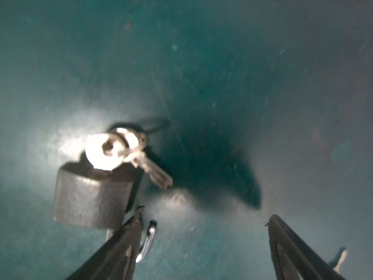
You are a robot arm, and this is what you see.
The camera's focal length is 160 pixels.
Question: Checking: how far is the point at (x=363, y=118) from my camera right now?
(A) 0.080 metres
(B) 0.042 metres
Answer: A

Question: Would you say the padlock near (x=91, y=201) lies more than 0.035 metres from where the camera is?
(A) No
(B) Yes
Answer: B

Question: In three-dimensional space, how far apart are the point at (x=31, y=73) and the point at (x=149, y=123)?
(A) 0.078 metres
(B) 0.052 metres
(C) 0.117 metres
(D) 0.035 metres
Answer: B

Question: what depth is the point at (x=106, y=194) at
(A) 0.285 metres
(B) 0.081 metres
(C) 0.187 metres
(D) 0.123 metres
Answer: B

Question: depth from camera for the point at (x=149, y=123)
(A) 0.587 metres
(B) 0.306 metres
(C) 0.159 metres
(D) 0.083 metres
Answer: D

